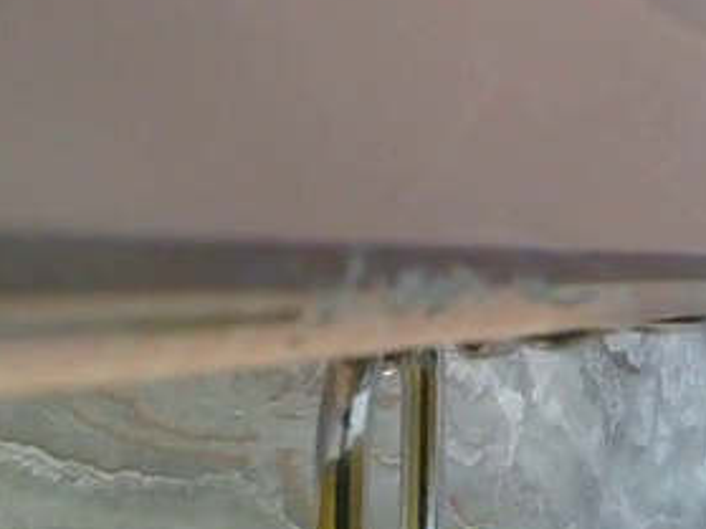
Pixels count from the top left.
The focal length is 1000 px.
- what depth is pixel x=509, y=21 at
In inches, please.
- About 1.5 in.
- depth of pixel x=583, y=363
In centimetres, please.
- About 23.6 cm.
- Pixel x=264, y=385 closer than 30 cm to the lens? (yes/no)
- Yes.
